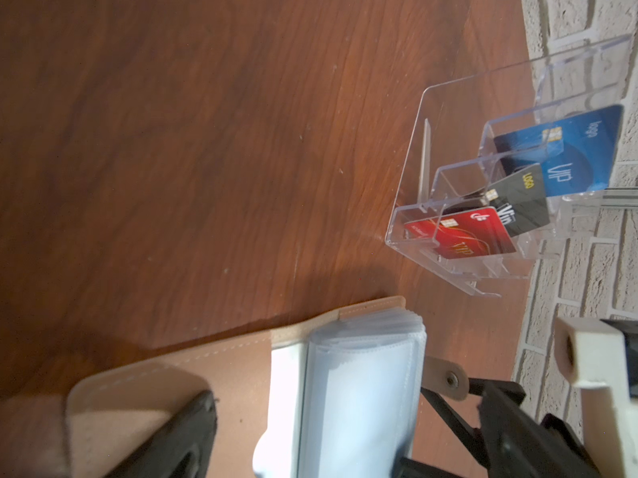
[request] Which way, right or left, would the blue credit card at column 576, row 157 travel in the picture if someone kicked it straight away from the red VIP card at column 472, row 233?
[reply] Right
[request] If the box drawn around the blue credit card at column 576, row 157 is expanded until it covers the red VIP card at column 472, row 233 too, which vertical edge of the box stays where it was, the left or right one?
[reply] Right
